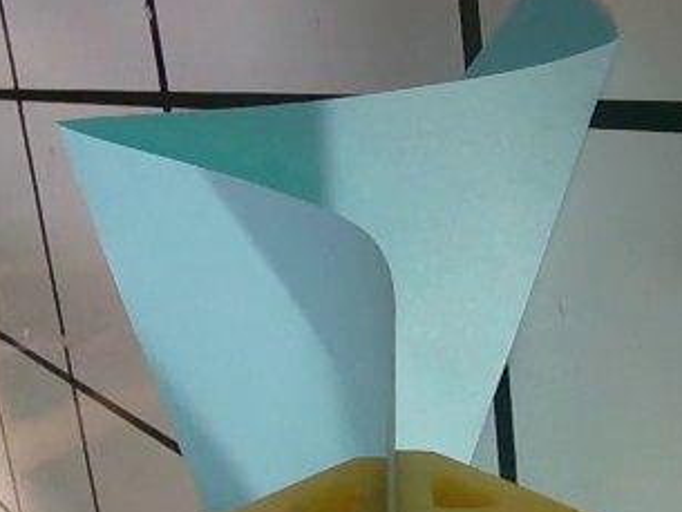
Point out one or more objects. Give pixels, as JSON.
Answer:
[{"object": "turquoise sheet", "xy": [332, 240]}]

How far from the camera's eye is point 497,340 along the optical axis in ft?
0.453

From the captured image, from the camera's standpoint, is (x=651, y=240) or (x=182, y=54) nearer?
(x=651, y=240)

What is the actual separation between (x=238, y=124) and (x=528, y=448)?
0.237 ft

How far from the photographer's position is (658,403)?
123mm

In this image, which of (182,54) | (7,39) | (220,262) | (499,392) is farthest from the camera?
(7,39)

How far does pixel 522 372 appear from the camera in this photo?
0.142 metres

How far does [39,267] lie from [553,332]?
223 mm

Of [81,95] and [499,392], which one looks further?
[81,95]

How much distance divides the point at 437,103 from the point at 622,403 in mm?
52

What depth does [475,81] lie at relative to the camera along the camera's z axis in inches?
4.40

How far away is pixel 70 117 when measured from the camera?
0.841 feet

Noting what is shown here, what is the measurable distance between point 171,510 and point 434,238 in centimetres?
18.1

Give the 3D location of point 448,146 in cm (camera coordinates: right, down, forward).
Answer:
(1.4, -1.5, 11.6)

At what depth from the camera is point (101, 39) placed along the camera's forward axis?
22.8cm

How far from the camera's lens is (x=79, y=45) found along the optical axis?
0.239 m

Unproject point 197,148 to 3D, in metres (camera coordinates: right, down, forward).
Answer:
(-0.019, -0.014, 0.117)

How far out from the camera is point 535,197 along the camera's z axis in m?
0.122
